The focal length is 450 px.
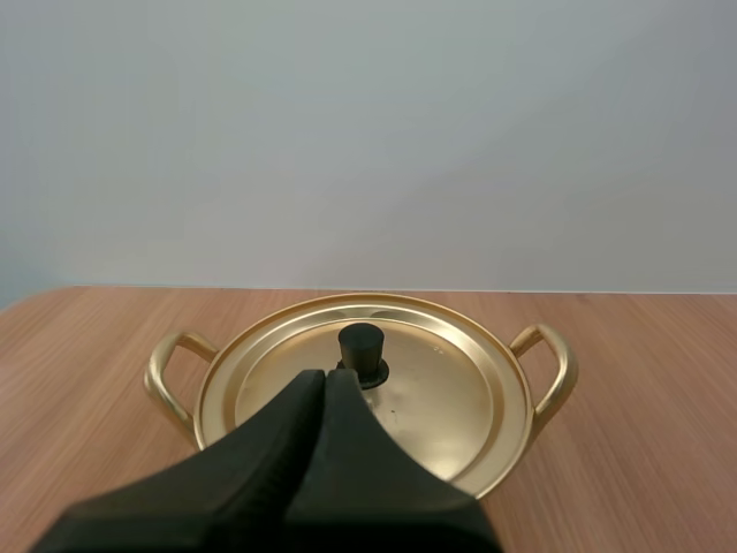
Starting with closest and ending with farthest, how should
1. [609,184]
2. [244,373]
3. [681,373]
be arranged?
[244,373], [681,373], [609,184]

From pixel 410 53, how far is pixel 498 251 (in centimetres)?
19.2

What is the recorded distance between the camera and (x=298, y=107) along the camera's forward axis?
1.168 ft

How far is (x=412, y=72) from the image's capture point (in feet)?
1.119

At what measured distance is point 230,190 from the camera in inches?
15.52

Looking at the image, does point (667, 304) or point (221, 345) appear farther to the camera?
point (667, 304)

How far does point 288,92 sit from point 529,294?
0.941 ft

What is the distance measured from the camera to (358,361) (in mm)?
216

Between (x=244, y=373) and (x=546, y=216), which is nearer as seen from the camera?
(x=244, y=373)

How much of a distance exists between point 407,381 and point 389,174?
20.9cm

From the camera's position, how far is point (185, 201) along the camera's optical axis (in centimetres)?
40.0

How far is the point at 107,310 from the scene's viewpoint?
411mm

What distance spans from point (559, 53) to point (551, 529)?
320 millimetres

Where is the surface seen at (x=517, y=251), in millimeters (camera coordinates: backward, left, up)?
(-424, -133, 22)

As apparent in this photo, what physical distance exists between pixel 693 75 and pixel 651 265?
0.172 metres

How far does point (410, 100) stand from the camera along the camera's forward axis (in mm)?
352

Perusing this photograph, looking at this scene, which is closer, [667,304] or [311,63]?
[311,63]

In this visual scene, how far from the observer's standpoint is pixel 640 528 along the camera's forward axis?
0.233 metres

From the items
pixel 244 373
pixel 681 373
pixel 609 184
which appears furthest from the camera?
pixel 609 184

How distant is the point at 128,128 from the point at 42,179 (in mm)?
100

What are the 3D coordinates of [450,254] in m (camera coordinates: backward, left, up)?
(-0.426, -0.070, 0.020)

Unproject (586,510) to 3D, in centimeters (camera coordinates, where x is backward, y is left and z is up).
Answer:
(-24.1, -11.4, -12.8)

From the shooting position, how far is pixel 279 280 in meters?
0.443
